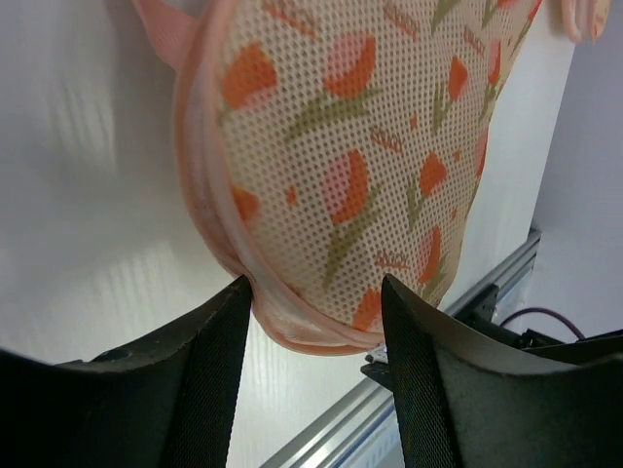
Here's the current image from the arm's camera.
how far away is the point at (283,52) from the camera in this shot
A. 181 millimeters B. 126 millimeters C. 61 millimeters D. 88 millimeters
B. 126 millimeters
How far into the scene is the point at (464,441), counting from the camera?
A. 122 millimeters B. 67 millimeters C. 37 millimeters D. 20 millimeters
B. 67 millimeters
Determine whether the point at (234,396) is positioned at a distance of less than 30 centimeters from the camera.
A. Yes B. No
A. Yes
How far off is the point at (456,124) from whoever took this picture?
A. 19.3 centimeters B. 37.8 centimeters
A. 19.3 centimeters
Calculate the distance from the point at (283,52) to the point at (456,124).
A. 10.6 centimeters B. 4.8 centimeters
A. 10.6 centimeters
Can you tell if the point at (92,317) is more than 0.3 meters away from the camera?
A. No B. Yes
A. No
